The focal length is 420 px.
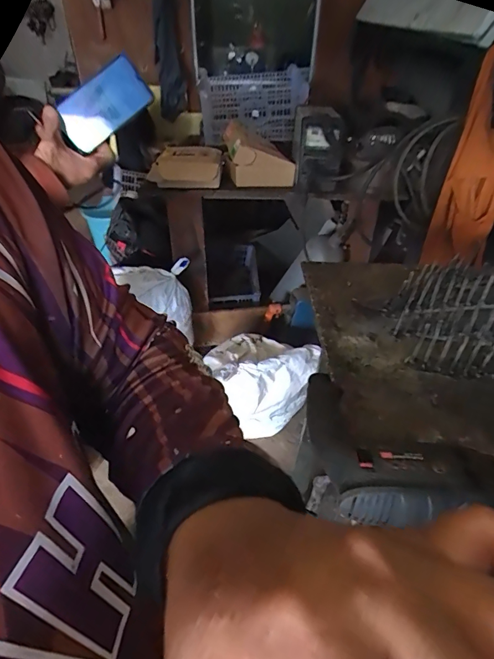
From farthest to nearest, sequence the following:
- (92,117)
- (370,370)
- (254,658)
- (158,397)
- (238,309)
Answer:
(238,309), (92,117), (370,370), (158,397), (254,658)

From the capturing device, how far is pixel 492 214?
4.005ft

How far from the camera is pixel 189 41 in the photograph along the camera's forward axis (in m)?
2.125

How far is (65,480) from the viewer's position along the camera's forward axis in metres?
0.196

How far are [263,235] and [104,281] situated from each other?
192.1 cm

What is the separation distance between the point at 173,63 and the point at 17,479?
2.376 metres

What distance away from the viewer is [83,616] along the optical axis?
191 millimetres

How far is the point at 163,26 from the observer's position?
200.9 centimetres

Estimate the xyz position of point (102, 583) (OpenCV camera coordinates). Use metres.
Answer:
(-0.071, 0.125, 0.205)

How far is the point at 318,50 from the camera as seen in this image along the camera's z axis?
6.473 feet

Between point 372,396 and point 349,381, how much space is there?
36mm

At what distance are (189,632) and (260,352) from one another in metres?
1.292

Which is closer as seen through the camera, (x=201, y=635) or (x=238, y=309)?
(x=201, y=635)

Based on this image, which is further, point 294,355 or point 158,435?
point 294,355

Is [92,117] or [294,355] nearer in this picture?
[92,117]

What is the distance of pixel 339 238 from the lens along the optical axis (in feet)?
4.893

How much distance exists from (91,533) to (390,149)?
1.468 m

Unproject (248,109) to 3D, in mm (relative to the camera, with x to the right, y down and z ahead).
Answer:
(5, -873, 1656)

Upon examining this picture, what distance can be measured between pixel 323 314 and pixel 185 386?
0.432 meters

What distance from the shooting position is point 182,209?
1.538m

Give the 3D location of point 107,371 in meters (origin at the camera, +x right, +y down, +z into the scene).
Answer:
(-0.091, 0.027, 0.274)

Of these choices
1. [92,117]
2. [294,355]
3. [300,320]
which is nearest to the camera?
[92,117]

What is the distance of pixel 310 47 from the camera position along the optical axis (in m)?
2.032
